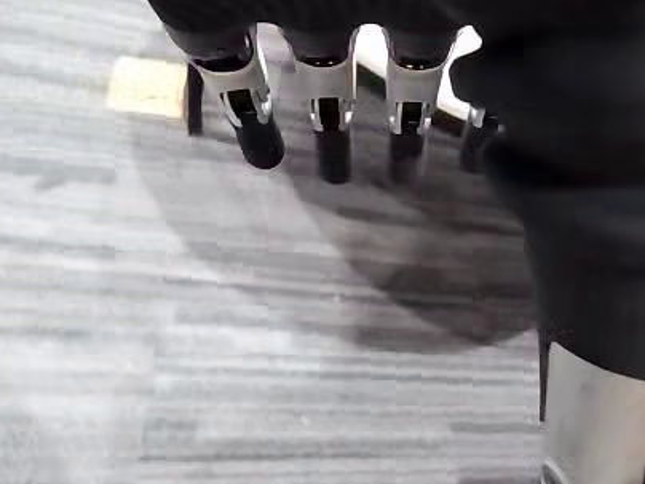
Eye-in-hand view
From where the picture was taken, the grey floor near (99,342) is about 23.6 in away.
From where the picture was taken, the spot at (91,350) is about 23.4 in away.
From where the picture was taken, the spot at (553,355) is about 3.3 in away.
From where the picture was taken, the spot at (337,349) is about 25.5 in away.
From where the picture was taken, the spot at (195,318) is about 25.1 in away.
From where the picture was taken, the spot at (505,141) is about 2.9 in away.
